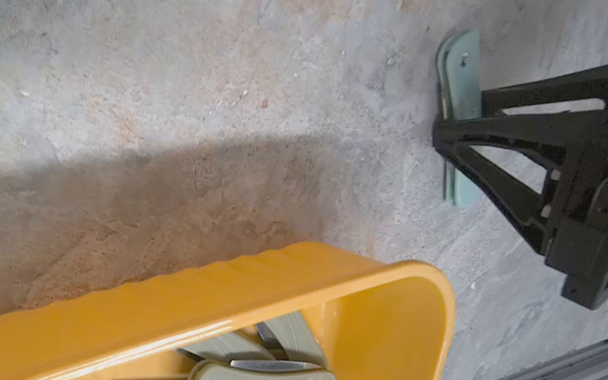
distance from camera to the spot at (461, 208): 13.8 inches
the spot at (129, 199) depth (from camera): 7.2 inches
depth difference (the spot at (122, 204) farther than the spot at (27, 376)): 3.0 inches
the spot at (404, 40) depth (from camera): 10.6 inches
the spot at (219, 12) depth estimate: 7.6 inches
